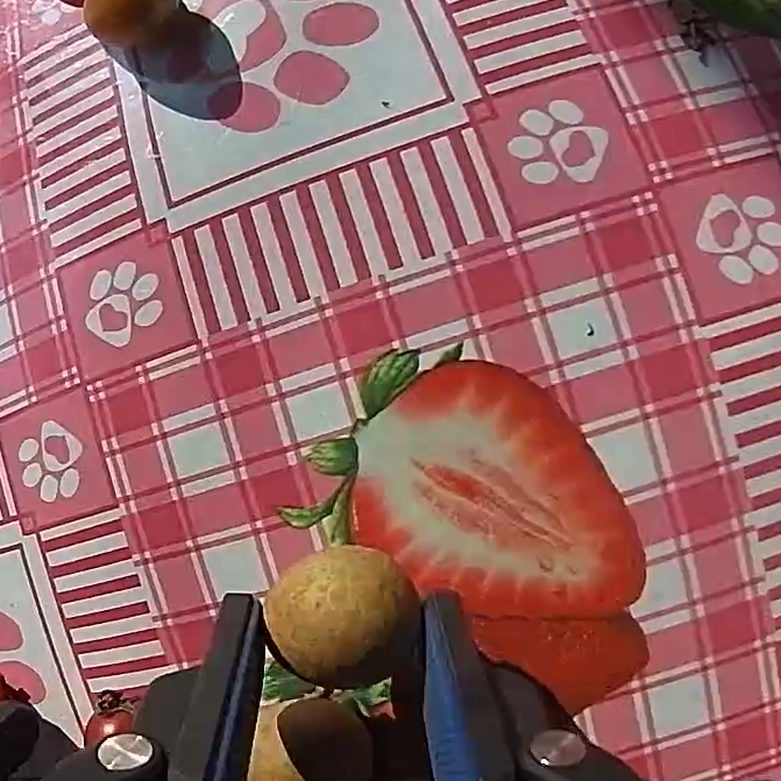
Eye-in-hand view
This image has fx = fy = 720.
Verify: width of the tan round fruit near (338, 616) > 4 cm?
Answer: no
